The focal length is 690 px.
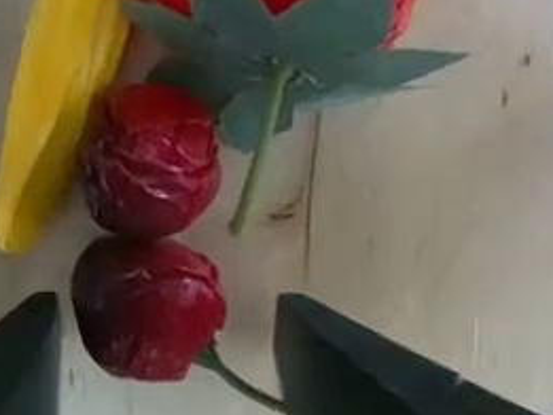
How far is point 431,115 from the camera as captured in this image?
0.115 meters

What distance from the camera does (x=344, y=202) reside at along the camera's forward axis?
0.115m

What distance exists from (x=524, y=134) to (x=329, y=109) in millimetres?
32

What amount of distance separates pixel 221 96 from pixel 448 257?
48mm

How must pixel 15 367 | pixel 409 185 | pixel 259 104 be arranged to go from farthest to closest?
pixel 409 185 → pixel 259 104 → pixel 15 367

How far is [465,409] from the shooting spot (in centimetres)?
7.4

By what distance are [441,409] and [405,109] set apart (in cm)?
5.4

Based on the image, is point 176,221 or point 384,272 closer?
point 176,221

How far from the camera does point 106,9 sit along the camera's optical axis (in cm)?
8.9

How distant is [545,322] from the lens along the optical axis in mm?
127

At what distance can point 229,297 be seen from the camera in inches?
4.46

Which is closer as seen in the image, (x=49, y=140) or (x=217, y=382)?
(x=49, y=140)

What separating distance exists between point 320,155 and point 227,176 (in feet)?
0.049

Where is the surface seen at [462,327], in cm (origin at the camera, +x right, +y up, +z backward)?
(3.0, -2.0, -12.4)

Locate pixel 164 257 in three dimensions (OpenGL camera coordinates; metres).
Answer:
(-0.016, -0.007, -0.096)

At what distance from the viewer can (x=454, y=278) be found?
0.122 meters

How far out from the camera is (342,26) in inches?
3.09

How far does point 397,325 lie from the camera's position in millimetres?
121

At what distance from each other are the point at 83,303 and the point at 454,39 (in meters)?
0.069

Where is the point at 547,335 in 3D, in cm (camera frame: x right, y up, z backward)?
(4.4, -2.1, -12.8)

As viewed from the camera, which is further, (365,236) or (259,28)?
(365,236)

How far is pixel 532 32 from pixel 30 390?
0.299 feet

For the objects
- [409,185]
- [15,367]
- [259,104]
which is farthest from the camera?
[409,185]
